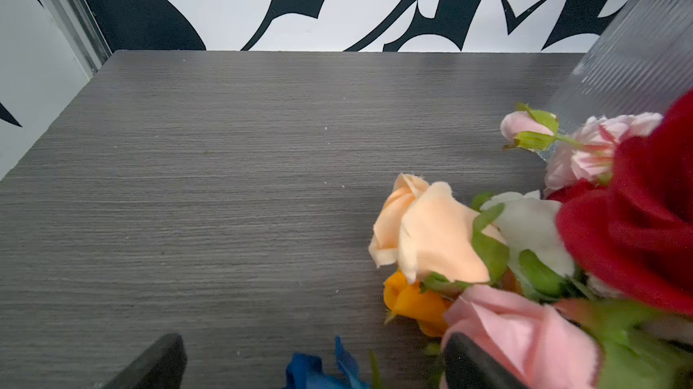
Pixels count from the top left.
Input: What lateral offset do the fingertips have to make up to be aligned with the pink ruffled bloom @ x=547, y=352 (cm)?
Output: 7.8 centimeters right.
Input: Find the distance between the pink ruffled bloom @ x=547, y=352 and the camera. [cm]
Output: 9.0 centimeters.
